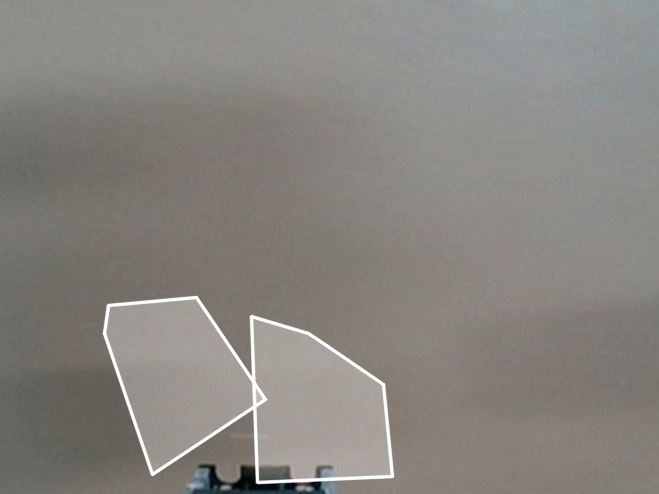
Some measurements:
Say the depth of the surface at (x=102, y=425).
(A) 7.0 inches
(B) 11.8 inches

B

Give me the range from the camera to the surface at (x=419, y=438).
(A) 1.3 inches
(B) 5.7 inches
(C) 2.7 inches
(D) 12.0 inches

D

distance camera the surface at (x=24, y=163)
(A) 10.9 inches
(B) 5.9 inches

A

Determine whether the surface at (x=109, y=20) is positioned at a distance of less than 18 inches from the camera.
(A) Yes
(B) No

A

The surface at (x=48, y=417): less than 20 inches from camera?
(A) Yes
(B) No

A

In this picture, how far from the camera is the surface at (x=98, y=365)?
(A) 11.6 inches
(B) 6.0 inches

A

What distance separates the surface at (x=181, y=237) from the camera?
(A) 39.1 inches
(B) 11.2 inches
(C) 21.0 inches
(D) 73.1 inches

B

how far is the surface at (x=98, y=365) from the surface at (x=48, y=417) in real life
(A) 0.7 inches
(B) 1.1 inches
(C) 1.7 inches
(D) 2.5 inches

B

